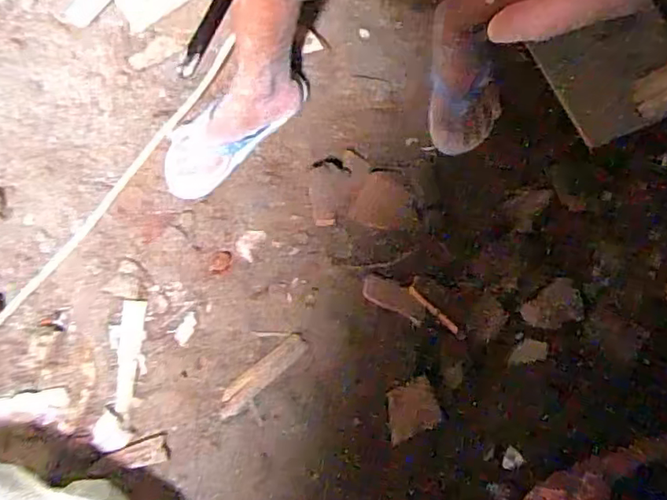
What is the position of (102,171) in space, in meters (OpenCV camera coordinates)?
(-0.342, -0.116, 0.869)

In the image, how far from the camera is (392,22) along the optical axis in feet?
2.914

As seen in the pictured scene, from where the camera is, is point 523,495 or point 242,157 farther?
point 242,157

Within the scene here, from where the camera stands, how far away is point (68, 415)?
2.621 ft

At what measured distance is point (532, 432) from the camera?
77.8 cm

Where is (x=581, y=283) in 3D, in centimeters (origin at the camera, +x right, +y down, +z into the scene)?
(35.0, 4.7, 83.4)

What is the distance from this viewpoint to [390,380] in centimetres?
81.3

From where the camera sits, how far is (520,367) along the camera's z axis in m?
0.809

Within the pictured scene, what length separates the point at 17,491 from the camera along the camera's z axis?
71.2 cm

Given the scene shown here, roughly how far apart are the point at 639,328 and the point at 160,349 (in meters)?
0.660

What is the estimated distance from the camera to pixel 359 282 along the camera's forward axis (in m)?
0.838

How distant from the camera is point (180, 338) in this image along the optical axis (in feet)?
2.711

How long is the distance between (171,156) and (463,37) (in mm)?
468

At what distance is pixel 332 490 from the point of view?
79.2cm

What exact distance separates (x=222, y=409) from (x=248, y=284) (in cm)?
17.5

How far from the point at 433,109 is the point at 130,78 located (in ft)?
1.526

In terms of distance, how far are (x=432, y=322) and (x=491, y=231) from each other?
0.162m

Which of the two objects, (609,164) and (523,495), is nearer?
(523,495)

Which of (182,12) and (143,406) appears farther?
(182,12)

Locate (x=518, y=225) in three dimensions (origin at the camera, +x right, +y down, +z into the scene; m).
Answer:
(0.269, -0.036, 0.858)

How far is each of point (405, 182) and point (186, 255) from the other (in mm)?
336
